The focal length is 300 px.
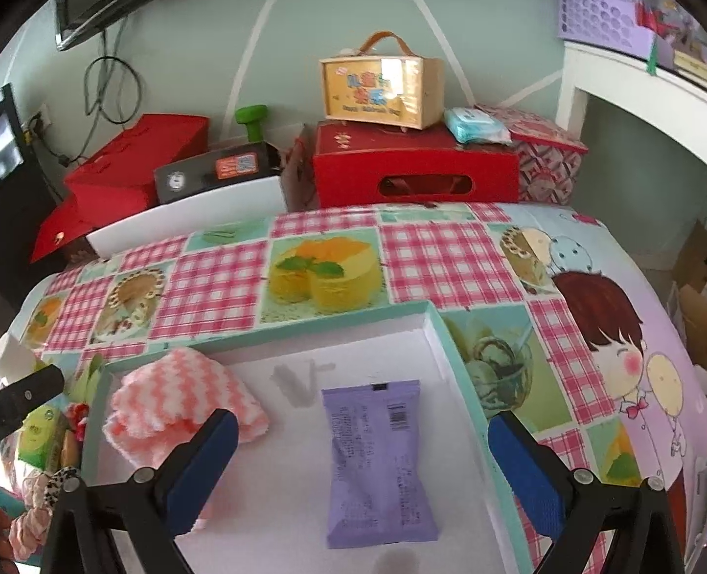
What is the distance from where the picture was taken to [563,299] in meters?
0.238

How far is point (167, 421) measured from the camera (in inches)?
5.07

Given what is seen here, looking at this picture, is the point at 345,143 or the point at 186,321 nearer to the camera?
the point at 186,321

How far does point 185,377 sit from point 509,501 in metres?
0.202

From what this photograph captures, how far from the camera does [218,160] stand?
0.369 meters

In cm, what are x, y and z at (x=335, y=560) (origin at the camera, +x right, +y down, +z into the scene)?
(-1.1, 15.2, 11.6)

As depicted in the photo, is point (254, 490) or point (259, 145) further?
point (259, 145)

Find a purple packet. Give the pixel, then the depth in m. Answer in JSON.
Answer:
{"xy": [375, 463], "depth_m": 0.146}

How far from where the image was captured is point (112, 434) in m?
0.129

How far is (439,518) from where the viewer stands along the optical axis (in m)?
0.130

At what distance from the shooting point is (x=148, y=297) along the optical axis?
29.1 centimetres

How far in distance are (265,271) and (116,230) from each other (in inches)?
13.71

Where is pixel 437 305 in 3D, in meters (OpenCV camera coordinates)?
(0.071, 0.015, 0.247)

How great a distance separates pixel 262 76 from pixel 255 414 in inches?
25.67

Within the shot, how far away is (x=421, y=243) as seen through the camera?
30.3cm

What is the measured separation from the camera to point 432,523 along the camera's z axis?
122mm

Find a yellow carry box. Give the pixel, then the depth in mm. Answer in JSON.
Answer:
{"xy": [380, 91], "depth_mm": 432}

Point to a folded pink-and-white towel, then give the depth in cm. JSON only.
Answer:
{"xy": [184, 394], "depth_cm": 14.6}

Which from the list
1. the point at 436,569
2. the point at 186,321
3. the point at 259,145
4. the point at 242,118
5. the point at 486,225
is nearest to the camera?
the point at 436,569

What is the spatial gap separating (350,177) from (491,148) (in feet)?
0.775
